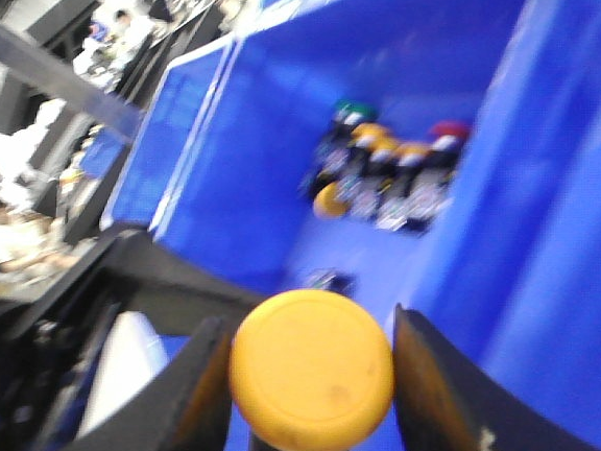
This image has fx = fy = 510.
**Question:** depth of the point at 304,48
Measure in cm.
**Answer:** ~48.9 cm

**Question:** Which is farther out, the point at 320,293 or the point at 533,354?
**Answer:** the point at 533,354

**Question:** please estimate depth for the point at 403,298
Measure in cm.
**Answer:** ~20.0 cm

